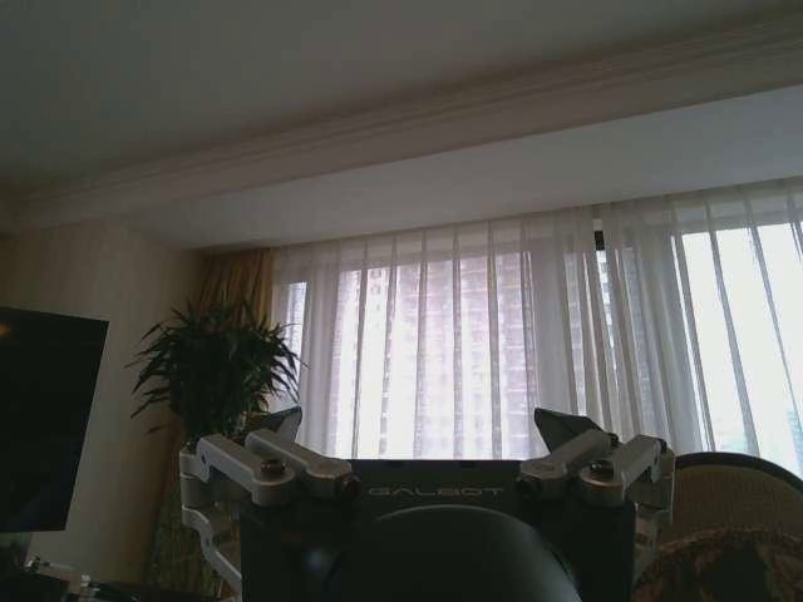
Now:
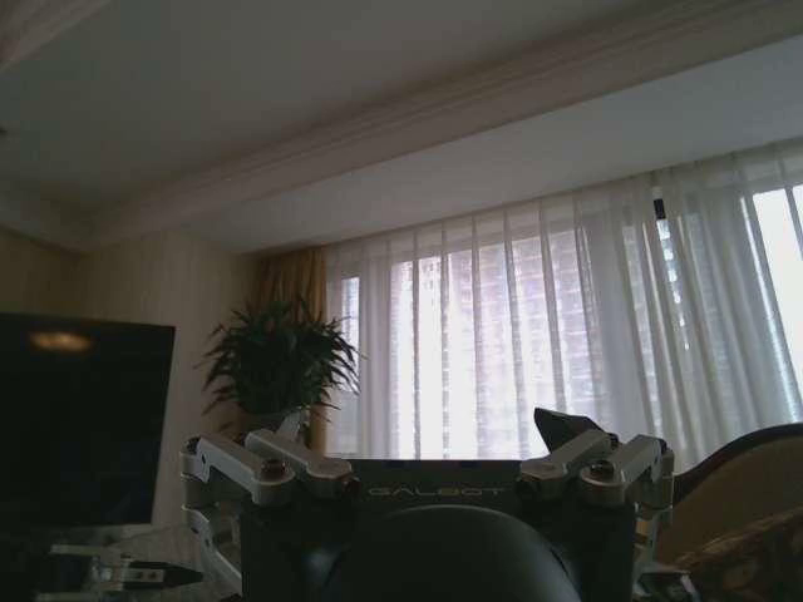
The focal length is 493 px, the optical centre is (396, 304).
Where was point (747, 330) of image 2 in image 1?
[669, 361]
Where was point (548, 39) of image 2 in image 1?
[508, 71]
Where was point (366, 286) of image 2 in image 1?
[313, 292]
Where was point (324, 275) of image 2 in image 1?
[271, 278]
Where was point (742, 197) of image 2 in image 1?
[672, 236]
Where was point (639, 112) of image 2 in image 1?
[586, 149]
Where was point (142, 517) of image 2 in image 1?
[56, 523]
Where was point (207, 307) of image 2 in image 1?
[144, 303]
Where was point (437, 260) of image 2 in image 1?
[386, 270]
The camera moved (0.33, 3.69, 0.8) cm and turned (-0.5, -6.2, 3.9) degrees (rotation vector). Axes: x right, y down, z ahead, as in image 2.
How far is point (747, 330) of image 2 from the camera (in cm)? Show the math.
In image 1: (669, 361)
Lens distortion: small
Without the rotation = (669, 361) rotated by (0.5, 6.2, -3.9) degrees = (747, 339)
Shift in y = 339 - 330 = 9 px, too small to triangulate
Depth by eye: about 210.3 cm
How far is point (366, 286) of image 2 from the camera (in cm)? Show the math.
In image 1: (313, 292)
Lens distortion: small
Without the rotation = (313, 292) rotated by (0.5, 6.2, -3.9) degrees = (366, 292)
Shift in y = 292 - 286 = 6 px, too small to triangulate
Depth by eye: about 305.2 cm
